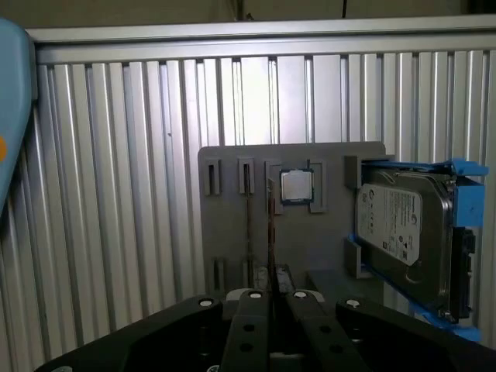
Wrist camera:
The physical width of the small square silver processor chip at (295,186) comes out to 3.6 centimetres.
In this image, the depth of the grey slotted holder plate at (224,232) is roughly 34.0 centimetres.
Measured from the camera, the ribbed aluminium table at (116,193) is 34.0 centimetres away.
